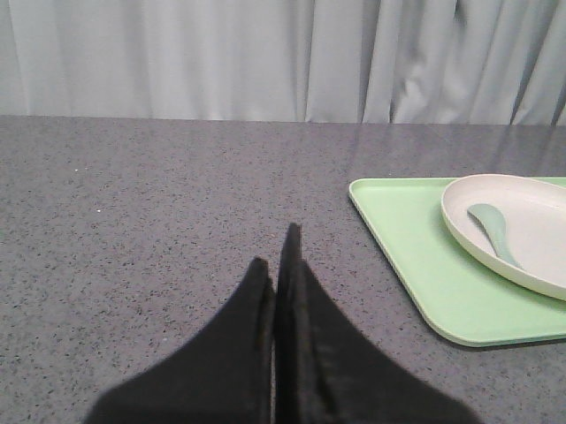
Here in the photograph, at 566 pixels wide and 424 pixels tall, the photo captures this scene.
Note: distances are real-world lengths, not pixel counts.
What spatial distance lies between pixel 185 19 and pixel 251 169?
0.25 metres

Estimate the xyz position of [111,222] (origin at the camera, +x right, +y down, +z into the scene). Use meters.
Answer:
(-0.179, 0.031, 0.453)

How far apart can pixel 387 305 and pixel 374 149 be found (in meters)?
0.35

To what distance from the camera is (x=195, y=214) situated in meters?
0.48

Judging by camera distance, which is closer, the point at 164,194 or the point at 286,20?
the point at 164,194

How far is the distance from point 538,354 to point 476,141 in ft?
1.58

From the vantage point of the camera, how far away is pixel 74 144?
0.60 m

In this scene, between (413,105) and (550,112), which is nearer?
(413,105)

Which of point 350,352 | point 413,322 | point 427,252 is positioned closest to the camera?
point 350,352

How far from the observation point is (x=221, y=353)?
0.234 feet

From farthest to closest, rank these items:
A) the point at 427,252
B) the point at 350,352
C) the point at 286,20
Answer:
the point at 286,20, the point at 427,252, the point at 350,352

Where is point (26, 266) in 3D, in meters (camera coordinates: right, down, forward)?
(-0.226, 0.065, 0.384)

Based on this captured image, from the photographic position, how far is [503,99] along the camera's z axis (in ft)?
2.73

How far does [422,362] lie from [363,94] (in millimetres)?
531

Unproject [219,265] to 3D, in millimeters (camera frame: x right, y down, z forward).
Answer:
(-60, 69, 409)

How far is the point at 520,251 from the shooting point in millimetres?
464

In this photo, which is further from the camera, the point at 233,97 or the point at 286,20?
the point at 233,97

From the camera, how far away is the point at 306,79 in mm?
731

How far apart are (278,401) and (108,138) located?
1.985ft

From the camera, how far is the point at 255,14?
66.2 cm

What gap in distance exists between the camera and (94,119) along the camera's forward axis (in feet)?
2.25

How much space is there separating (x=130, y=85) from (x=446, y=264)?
1.732 feet

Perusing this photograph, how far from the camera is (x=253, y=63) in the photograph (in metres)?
0.70
